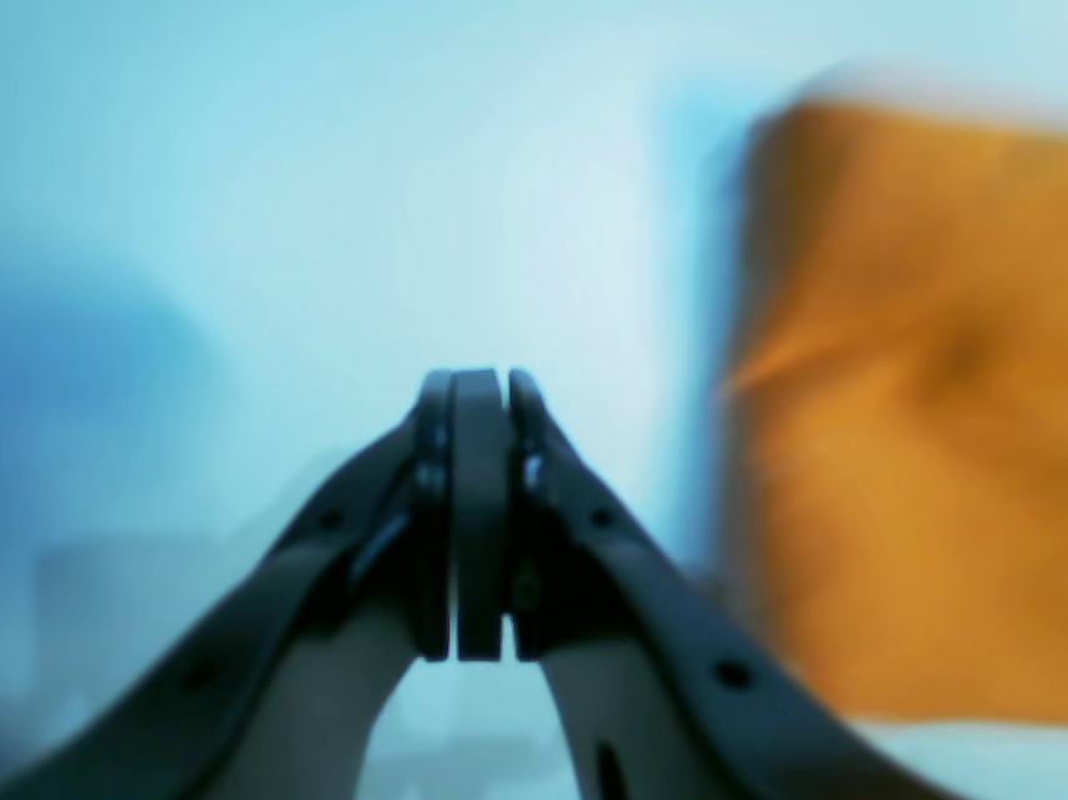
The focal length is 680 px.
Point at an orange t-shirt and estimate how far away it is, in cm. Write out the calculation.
Position in the image: (983, 424)
Opposite edges: (989, 720), (993, 124)
Size in the image = √((993 - 989)² + (720 - 124)²) = 596 px
Actual size ≈ 15.7 cm
Distance = focal length · actual size / size in the image = 680 · 15.7 / 596 = 17.9 cm
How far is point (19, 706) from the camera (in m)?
0.180
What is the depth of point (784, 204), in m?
0.174
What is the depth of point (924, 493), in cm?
18.2
